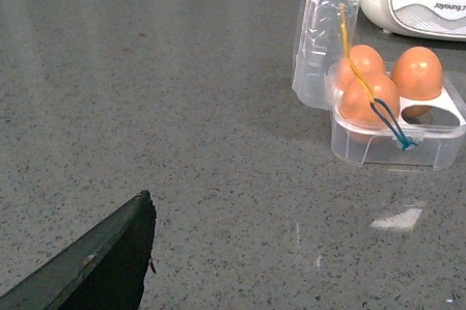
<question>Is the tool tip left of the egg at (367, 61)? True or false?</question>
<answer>True</answer>
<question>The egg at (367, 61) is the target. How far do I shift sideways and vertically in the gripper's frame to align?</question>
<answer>53 mm to the right and 49 mm down</answer>
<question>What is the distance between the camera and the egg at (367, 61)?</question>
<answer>313 mm</answer>
